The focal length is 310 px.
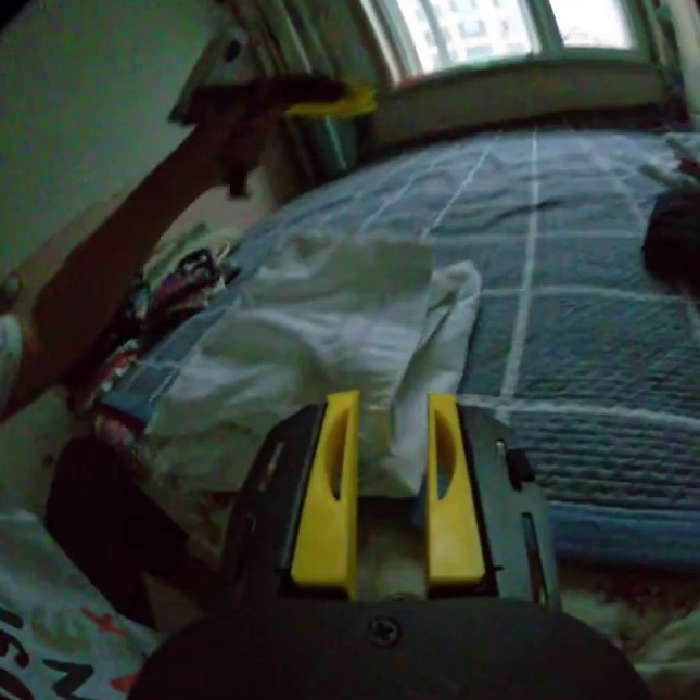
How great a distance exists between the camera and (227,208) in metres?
1.745

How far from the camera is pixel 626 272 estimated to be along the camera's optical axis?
273mm

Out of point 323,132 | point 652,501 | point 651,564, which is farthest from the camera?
point 323,132

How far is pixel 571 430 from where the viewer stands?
0.179 metres

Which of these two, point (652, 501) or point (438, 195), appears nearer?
point (652, 501)

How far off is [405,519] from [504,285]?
30.1 centimetres

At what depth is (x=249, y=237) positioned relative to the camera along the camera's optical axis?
1.444 m

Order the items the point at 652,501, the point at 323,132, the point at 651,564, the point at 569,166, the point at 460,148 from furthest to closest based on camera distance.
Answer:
1. the point at 323,132
2. the point at 460,148
3. the point at 569,166
4. the point at 652,501
5. the point at 651,564

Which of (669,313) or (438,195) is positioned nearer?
(669,313)

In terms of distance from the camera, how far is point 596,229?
366 mm

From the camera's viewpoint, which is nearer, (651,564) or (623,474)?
(651,564)

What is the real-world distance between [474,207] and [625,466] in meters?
0.600

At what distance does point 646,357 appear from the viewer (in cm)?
18.9

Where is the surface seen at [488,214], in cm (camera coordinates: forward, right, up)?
(54.1, 26.1, 27.9)

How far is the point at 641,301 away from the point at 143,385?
2.853ft

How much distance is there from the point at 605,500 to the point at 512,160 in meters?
1.099

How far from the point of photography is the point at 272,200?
194.9 cm

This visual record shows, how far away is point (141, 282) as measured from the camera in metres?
0.956

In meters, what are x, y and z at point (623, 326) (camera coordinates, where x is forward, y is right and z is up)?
(0.224, 0.264, 0.036)

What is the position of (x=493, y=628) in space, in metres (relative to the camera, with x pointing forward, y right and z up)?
(0.034, 0.023, -0.048)

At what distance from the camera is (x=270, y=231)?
49.37 inches

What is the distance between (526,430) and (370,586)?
166mm

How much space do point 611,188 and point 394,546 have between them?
770 millimetres
